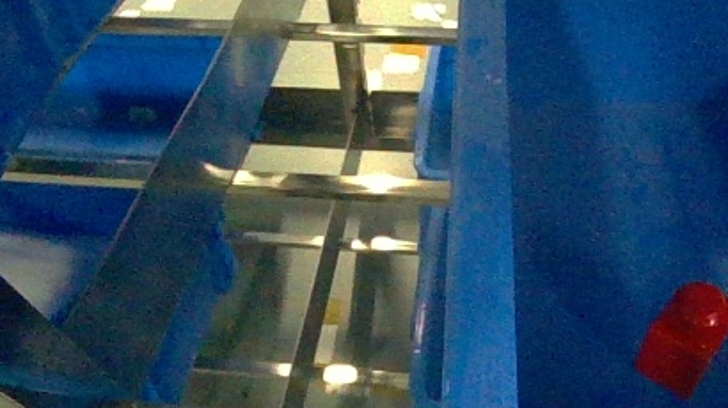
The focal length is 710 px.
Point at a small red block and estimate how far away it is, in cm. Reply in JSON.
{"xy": [688, 337], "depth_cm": 33.2}
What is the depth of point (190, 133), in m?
0.469
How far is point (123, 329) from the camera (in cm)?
38.4
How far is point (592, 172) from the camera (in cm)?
46.8
